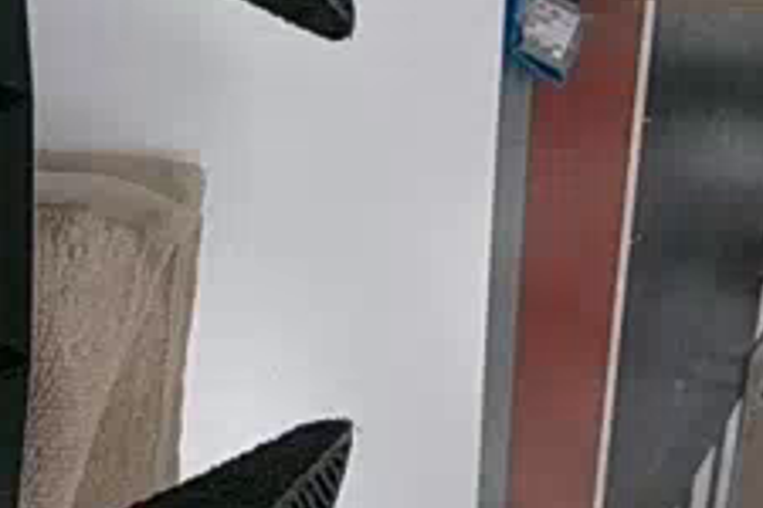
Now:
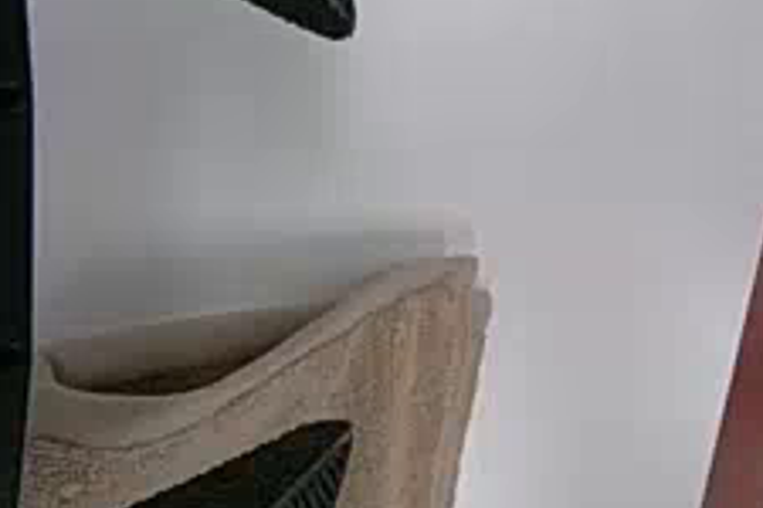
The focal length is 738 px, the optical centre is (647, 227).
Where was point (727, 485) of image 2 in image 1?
[555, 422]
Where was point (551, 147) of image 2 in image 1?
[146, 59]
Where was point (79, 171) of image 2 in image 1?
out of view
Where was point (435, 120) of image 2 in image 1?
out of view
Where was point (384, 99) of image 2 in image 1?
out of view
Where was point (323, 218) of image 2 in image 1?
out of view
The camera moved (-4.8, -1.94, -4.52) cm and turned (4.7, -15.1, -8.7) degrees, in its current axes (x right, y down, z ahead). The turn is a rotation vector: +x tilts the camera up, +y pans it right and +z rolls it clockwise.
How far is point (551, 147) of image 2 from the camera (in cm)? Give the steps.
Match in image 1: (146, 59)
Lens distortion: small
Without the rotation = (146, 59) rotated by (-4.7, 15.1, 8.7) degrees = (418, 88)
Disparity in x = 418 - 551 = -133 px
Pixels from centre = 418 - 647 = -229 px
Depth = (focal length * move right - pixels from centre * move ahead) / disparity = (738 * (-4.8) - (-229) * (-4.52)) / (-133) = (-3542.4 - 1035.08) / (-133) = -4577.48 / (-133) = 34.4 cm
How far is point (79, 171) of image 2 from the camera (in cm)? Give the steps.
Match in image 1: out of view, so can't triangulate
Estimated depth ~ 20.3 cm
